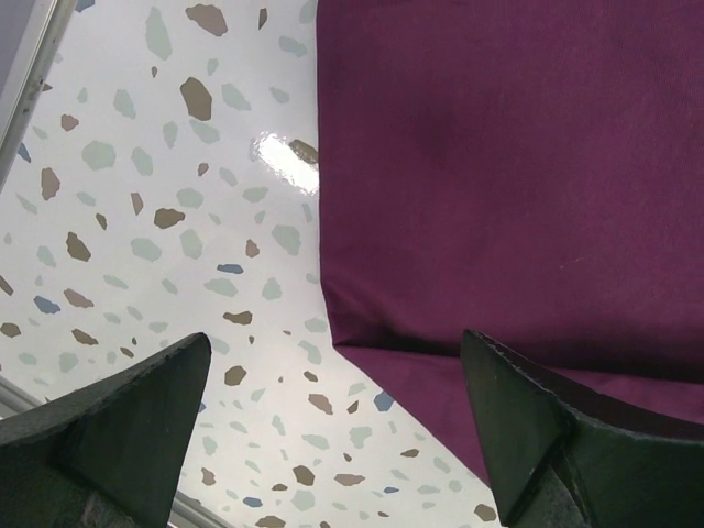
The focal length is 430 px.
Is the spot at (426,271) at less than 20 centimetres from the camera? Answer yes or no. no
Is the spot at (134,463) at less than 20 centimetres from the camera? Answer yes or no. yes
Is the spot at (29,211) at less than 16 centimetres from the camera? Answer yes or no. no
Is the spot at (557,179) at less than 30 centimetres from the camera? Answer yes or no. yes
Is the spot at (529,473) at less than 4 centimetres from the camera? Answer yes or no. no
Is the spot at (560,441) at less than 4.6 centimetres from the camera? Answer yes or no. no
